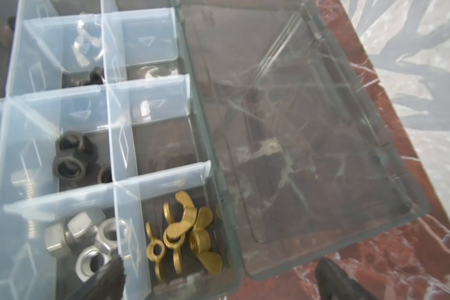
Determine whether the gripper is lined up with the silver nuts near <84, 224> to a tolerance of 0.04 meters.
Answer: no
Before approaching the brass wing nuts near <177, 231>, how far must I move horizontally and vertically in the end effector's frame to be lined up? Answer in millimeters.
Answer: Move the gripper 30 millimeters to the left and 27 millimeters down.
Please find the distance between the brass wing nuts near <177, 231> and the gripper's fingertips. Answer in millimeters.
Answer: 63 millimeters, roughly.
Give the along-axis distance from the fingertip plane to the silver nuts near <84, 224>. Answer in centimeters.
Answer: 4.4 centimeters more.
